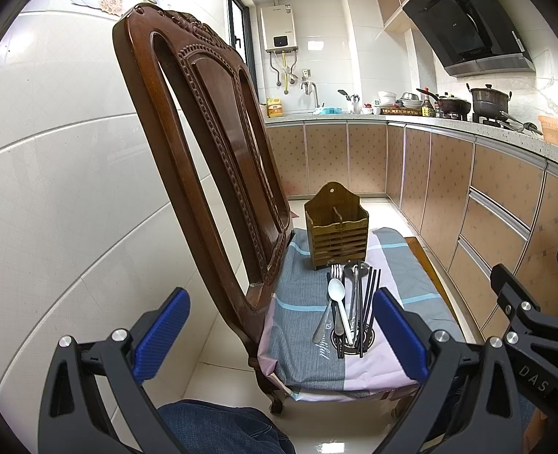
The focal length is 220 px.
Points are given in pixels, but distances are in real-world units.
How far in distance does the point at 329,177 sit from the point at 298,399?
1.896 meters

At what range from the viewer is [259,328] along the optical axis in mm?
337

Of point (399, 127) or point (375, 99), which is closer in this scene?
point (399, 127)

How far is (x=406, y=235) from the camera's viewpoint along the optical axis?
137.1 cm

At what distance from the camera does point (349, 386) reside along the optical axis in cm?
27.3

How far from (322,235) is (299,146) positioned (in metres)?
1.563

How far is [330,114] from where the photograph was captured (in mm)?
1733

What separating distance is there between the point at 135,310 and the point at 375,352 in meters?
0.552

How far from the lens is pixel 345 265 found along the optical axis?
0.549 metres

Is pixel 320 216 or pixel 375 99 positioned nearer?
pixel 320 216

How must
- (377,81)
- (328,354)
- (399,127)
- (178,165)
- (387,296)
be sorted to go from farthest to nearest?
(377,81), (399,127), (328,354), (178,165), (387,296)

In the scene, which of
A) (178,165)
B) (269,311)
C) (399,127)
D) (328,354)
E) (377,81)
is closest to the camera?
(178,165)

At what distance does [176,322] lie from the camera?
94mm

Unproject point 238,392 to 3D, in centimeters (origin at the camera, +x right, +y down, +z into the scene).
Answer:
(-14.1, 57.4, 61.5)

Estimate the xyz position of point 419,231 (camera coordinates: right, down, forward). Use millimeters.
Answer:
(926, 29, 1269)

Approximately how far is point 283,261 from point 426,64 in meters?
2.186

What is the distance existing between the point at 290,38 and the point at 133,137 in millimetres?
2119

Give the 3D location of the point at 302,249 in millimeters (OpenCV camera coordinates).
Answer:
(67, 65, 637)

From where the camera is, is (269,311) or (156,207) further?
(156,207)

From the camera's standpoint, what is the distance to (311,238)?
1.681 feet

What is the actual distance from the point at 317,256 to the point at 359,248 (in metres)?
0.109

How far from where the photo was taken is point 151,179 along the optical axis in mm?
561

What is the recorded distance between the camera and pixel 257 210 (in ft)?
1.384
